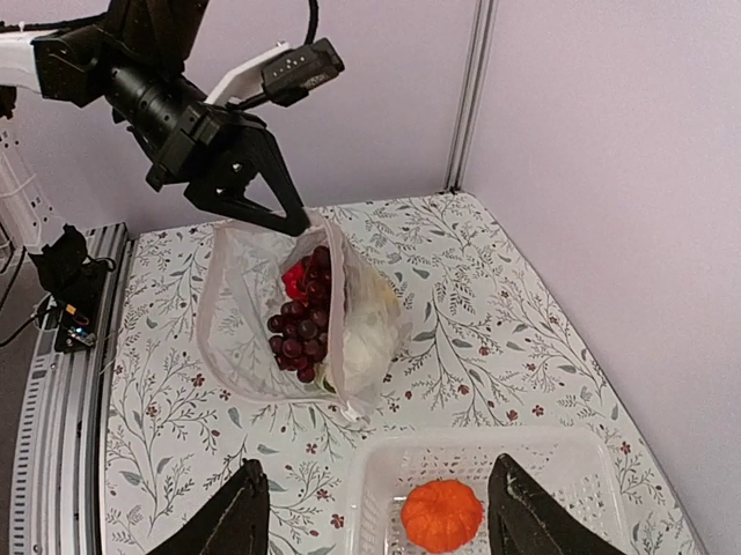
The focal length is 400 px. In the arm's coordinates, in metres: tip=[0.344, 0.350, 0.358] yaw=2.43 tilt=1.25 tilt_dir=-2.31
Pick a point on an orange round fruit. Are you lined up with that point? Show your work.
Orange round fruit: pixel (441, 511)
Going straight down, the gripper lands: below the picture
Offset right in the picture: about 0.084 m
Offset up in the picture: about 0.049 m
Picture right, in the arm's axes = (cos(yaw), sin(yaw)) = (cos(2.43), sin(2.43)) = (-0.757, 0.653)
Picture up, in the arm's axes = (-sin(yaw), cos(yaw)) = (-0.653, -0.757)
Move = offset right * picture right + offset up * picture up = 0.084 * (-0.757, 0.653) + 0.049 * (-0.653, -0.757) = (-0.096, 0.018) m
New position = tip + move = (0.344, 0.350) + (-0.096, 0.018) = (0.248, 0.368) m
Distance to move = sqrt((-0.096)^2 + 0.018^2) = 0.098 m
Lined up (within 0.02 m)? 0.098 >= 0.02, so no
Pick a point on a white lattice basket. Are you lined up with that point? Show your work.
White lattice basket: pixel (567, 459)
Going straight down, the gripper lands: below the picture
Offset right in the picture: about 0.227 m
Offset up in the picture: about 0.087 m
Picture right, in the arm's axes = (cos(yaw), sin(yaw)) = (cos(2.43), sin(2.43)) = (-0.757, 0.653)
Picture up, in the arm's axes = (-sin(yaw), cos(yaw)) = (-0.653, -0.757)
Move = offset right * picture right + offset up * picture up = 0.227 * (-0.757, 0.653) + 0.087 * (-0.653, -0.757) = (-0.229, 0.082) m
New position = tip + move = (0.344, 0.350) + (-0.229, 0.082) = (0.115, 0.432) m
Distance to move = sqrt((-0.229)^2 + 0.082^2) = 0.243 m
Lined up (within 0.02 m)? 0.243 >= 0.02, so no
